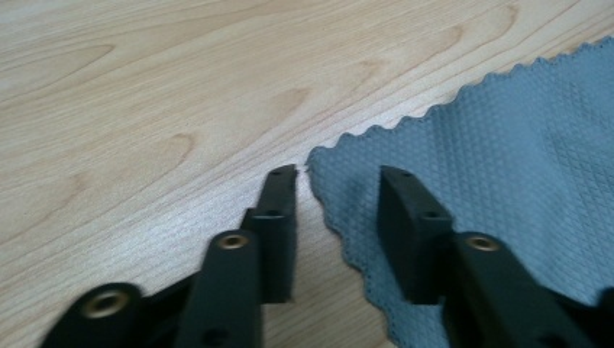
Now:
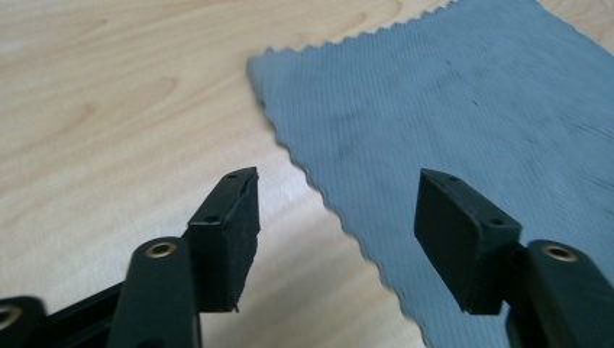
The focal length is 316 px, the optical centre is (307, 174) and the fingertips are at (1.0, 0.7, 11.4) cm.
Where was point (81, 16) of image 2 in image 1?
[84, 40]
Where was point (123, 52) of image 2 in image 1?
[130, 94]
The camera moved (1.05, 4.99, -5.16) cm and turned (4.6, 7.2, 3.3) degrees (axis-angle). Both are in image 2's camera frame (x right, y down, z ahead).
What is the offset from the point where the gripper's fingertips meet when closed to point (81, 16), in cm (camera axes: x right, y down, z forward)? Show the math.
In image 1: (84, 40)
Lens distortion: small
Without the rotation = (84, 40) rotated by (-4.6, -7.2, -3.3) degrees = (19, 72)
Disparity in x = 19 − 81 = -62 px
Pixels from centre = 19 − 307 = -288 px
Depth = (focal length × move right − pixels from centre × move ahead) / disparity = (316 × 1.05 − (-288) × (-5.16)) / (-62) = (331.8 − 1486.08) / (-62) = -1154.28 / (-62) = 18.6 cm
Right of the camera ≈ -13.4 cm
Down from the camera ≈ -9.4 cm
Offset = (right, down, depth) − fingertips = (-13.4, -9.4, 18.6) − (1.0, 0.7, 11.4) = (-14.4, -10.1, 7.2) cm
Between the fingers? no
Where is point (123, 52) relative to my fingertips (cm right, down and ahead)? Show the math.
In image 1: (130, 94)
Lens distortion: small
Without the rotation = (130, 94) rotated by (-4.6, -7.2, -3.3) degrees = (73, 127)
Disparity in y = 127 − 52 = 75 px
Pixels from centre = 127 − 174 = -47 px
Depth = (focal length × move down − pixels from centre × move ahead) / disparity = (316 × 4.99 − (-47) × (-5.16)) / 75 = (1576.84 − 242.52) / 75 = 1334.32 / 75 = 17.8 cm
Right of the camera = (x − centre x) × depth / focal length = (123 − 307) × 17.8 / 316 = -10.4 cm
Down from the camera = (y − centre y) × depth / focal length = (52 − 174) × 17.8 / 316 = -6.9 cm
Offset = (right, down, depth) − fingertips = (-10.4, -6.9, 17.8) − (1.0, 0.7, 11.4) = (-11.4, -7.6, 6.4) cm
Between the fingers? no
